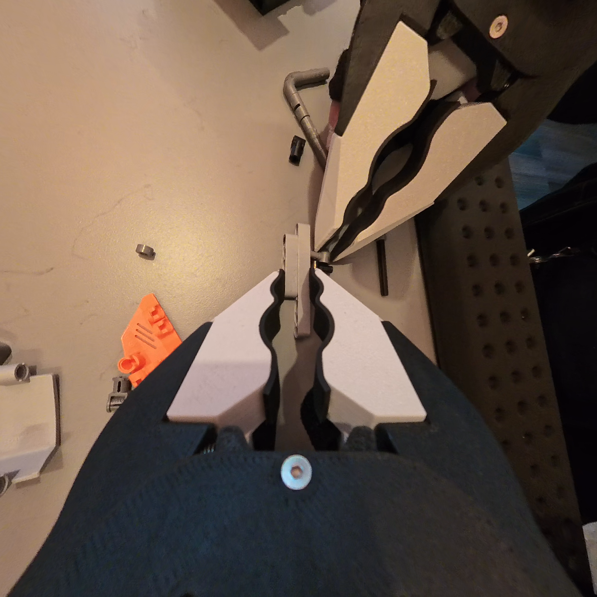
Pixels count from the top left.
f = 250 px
what is distance of the surface at 522,136 to the camera
Tell me briefly.
The surface at 522,136 appears at a camera distance of 11.5 cm.
what is distance of the surface at 509,85 to the camera
Tell me briefly.
The surface at 509,85 appears at a camera distance of 10.6 cm.
what is distance of the surface at 81,319 to the camera
Tell me briefly.
The surface at 81,319 appears at a camera distance of 12.0 cm.
what is distance of the surface at 18,415 to the camera
Tell me briefly.
The surface at 18,415 appears at a camera distance of 10.7 cm.
